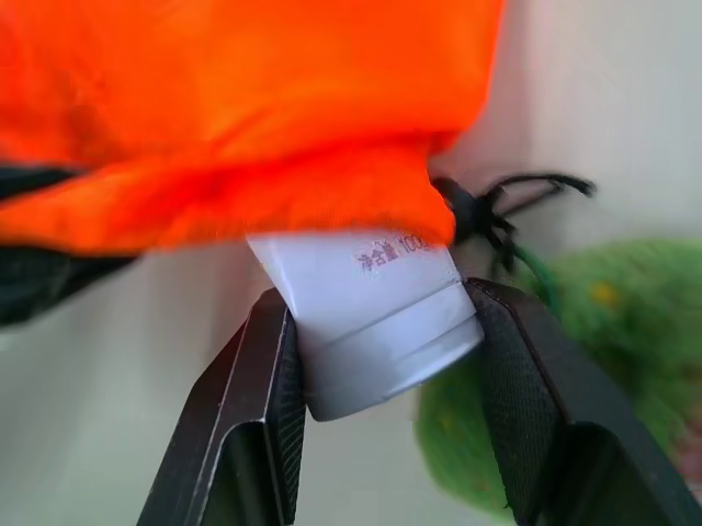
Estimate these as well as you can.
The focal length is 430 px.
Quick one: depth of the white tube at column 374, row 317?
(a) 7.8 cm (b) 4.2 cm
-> a
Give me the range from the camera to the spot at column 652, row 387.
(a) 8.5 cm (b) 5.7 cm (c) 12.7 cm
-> a
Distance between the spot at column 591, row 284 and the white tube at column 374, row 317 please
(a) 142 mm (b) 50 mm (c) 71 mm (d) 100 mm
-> b
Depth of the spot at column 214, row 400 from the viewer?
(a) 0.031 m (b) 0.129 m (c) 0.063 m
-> c
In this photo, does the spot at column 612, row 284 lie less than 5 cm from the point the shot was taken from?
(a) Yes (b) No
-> b
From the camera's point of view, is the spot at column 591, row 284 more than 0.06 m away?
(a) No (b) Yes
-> b
